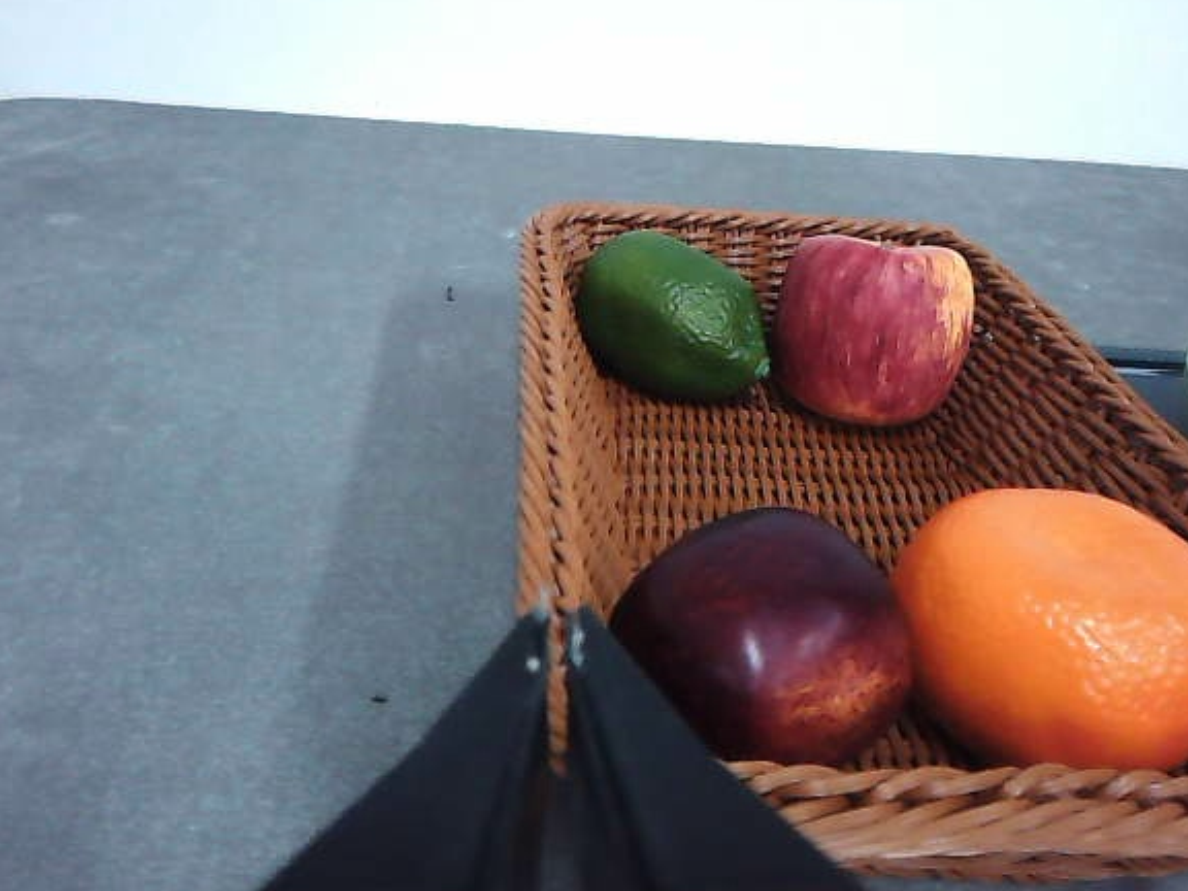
Q: When the red-yellow apple is spotted before the green lime-like fruit seen at (671, 312) during a straight side-to-side glance across the photo, toward which side, right or left, is the glance moving?
A: left
Q: Counting items across the picture from one side, which side, left or right, should you count from for the orange fruit seen at (1059, 628) to be counted before the green lime-like fruit seen at (671, 312)?
A: right
Q: With pixel rows counted downward from the top edge, which has the larger row number, the red-yellow apple or the dark red plum-like fruit seen at (770, 632)?
A: the dark red plum-like fruit
Q: Counting pixel columns from the left edge, does the red-yellow apple come after the middle column?
A: yes
Q: When swapping the orange fruit seen at (1059, 628) and the dark red plum-like fruit seen at (770, 632), which object travels toward the right of the frame: the orange fruit seen at (1059, 628) or the dark red plum-like fruit seen at (770, 632)?
A: the dark red plum-like fruit
Q: Sorting objects by depth in ascending order, with depth measured from the camera, which comes last, the dark red plum-like fruit seen at (770, 632) or the red-yellow apple?
A: the red-yellow apple
